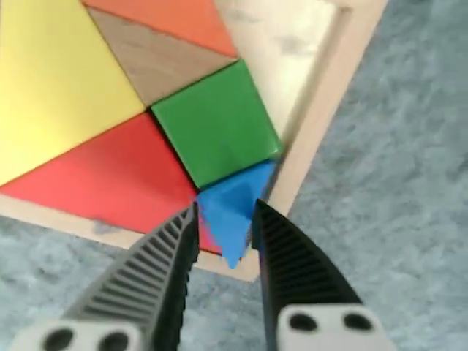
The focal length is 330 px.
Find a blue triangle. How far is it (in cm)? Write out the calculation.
Location: (227, 202)
Edge pixels: (199, 195), (252, 214)
Size in the image = sqrt((252 - 199)**2 + (214 - 195)**2) = 56 px
Real size ~ 2.1 cm
Depth = focal length * real size / size in the image = 330 * 2.1 / 56 = 12.4 cm
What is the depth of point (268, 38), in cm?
11.1
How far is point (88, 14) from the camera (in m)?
0.101
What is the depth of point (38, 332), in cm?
6.9
